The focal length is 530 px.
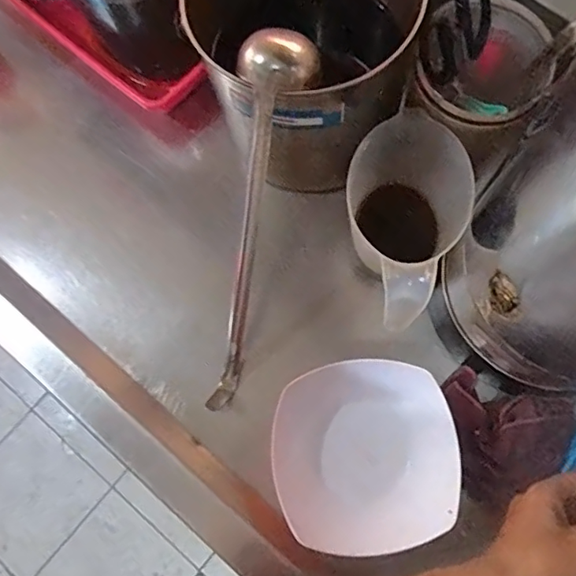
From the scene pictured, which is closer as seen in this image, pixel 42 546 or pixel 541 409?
pixel 541 409

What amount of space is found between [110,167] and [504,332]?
0.464m

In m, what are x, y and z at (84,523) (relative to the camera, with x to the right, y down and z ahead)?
(-0.502, 0.584, 1.349)

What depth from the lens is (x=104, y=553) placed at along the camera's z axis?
133.1cm

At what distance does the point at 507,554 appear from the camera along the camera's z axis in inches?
16.35

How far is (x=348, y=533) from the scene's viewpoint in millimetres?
551

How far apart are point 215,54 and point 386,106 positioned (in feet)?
0.611

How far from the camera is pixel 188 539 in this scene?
4.339 ft

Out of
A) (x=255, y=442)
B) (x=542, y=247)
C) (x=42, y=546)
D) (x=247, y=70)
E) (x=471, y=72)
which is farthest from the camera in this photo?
(x=42, y=546)

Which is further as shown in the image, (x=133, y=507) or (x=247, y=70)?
(x=133, y=507)

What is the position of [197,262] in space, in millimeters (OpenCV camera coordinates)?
(-109, -31, 654)

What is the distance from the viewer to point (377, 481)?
21.54 inches

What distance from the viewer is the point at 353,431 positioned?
54.9 centimetres

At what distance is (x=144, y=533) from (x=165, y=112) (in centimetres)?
109.1

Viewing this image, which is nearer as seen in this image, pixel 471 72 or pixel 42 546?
pixel 471 72

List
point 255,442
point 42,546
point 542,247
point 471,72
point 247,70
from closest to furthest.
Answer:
1. point 542,247
2. point 247,70
3. point 471,72
4. point 255,442
5. point 42,546

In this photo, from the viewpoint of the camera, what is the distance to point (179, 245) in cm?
66.2

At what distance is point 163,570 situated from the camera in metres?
1.293

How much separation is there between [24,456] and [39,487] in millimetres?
87

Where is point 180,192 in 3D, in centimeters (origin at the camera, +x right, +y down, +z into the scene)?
(-13.1, -11.6, 65.8)

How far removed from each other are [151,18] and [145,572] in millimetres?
1226

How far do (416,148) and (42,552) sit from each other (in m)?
1.343

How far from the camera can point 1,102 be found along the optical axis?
74.3 cm
